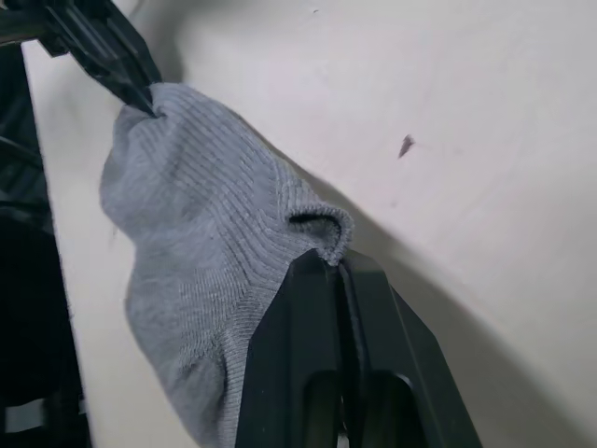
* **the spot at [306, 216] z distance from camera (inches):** 4.2
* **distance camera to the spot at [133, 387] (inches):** 5.8
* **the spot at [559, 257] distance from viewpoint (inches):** 3.2
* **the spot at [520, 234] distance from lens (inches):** 3.4
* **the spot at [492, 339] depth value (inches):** 3.3
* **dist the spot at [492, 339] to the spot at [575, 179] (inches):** 1.6
